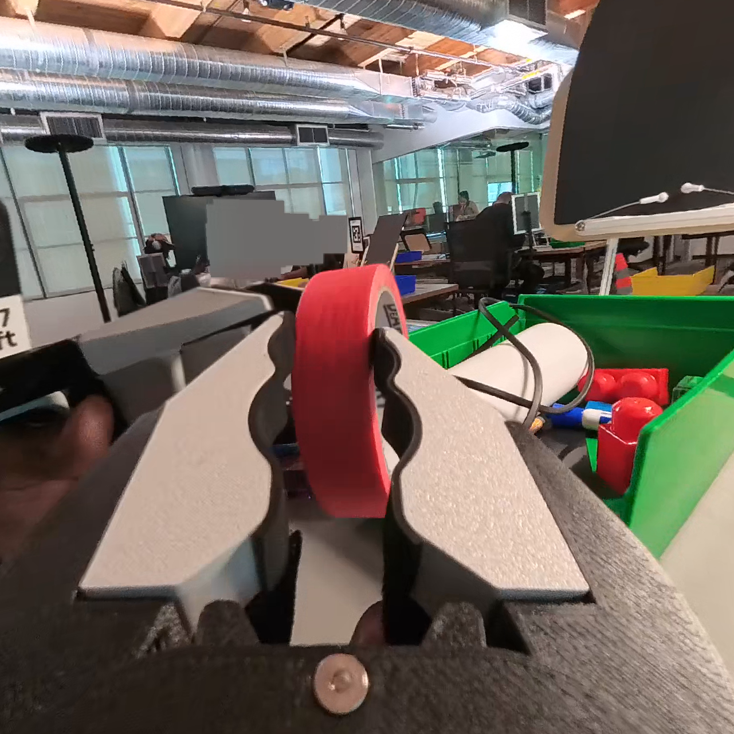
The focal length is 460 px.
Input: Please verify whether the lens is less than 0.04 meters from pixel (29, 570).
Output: No
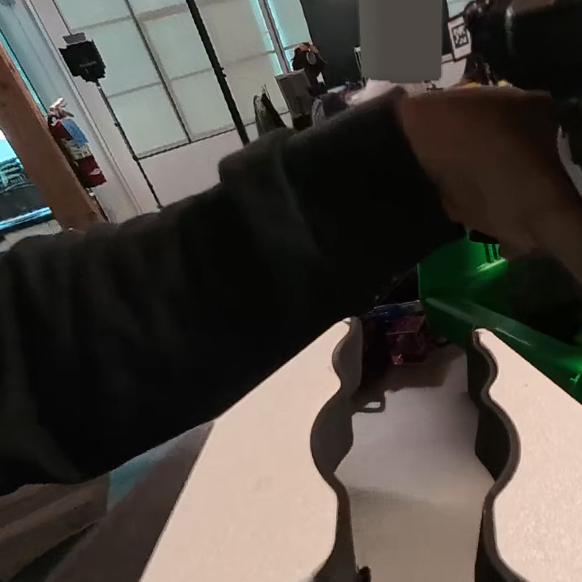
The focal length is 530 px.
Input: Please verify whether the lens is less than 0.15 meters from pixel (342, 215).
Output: No
